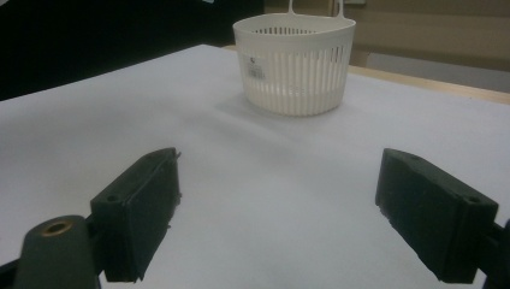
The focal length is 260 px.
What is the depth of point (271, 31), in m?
0.404
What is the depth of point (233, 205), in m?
0.221
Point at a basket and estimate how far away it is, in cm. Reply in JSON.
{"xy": [292, 45], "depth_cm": 28.3}
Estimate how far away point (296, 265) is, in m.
0.173
